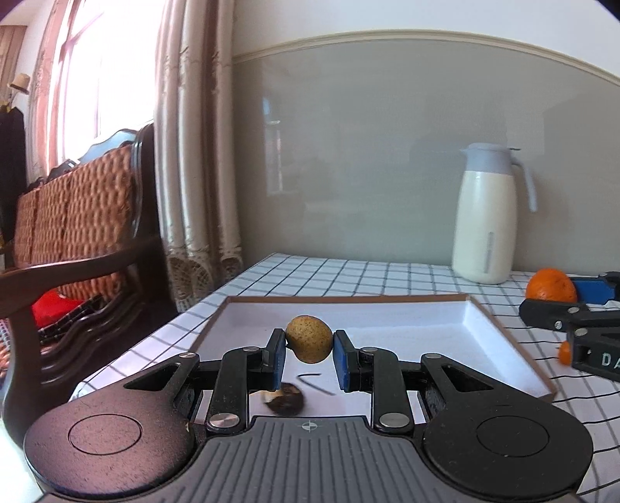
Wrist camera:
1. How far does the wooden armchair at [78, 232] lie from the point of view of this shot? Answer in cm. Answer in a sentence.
The camera's distance to the wooden armchair at [78, 232] comes out to 78.2 cm.
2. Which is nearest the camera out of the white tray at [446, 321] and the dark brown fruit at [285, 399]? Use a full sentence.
Between the white tray at [446, 321] and the dark brown fruit at [285, 399], the one that comes first in depth is the dark brown fruit.
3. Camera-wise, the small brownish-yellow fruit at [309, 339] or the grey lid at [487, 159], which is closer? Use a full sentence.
Of the small brownish-yellow fruit at [309, 339] and the grey lid at [487, 159], the lower depth value goes to the small brownish-yellow fruit.
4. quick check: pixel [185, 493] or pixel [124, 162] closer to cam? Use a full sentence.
Out of pixel [185, 493] and pixel [124, 162], closest to the camera is pixel [185, 493].
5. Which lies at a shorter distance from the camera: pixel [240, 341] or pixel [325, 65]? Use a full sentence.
Of the two, pixel [240, 341] and pixel [325, 65], the one nearest the camera is pixel [240, 341].
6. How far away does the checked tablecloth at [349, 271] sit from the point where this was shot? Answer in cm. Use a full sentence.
Judging by eye, the checked tablecloth at [349, 271] is 60.3 cm from the camera.
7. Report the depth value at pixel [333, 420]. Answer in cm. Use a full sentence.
From the viewpoint of this photo, pixel [333, 420] is 6.2 cm away.
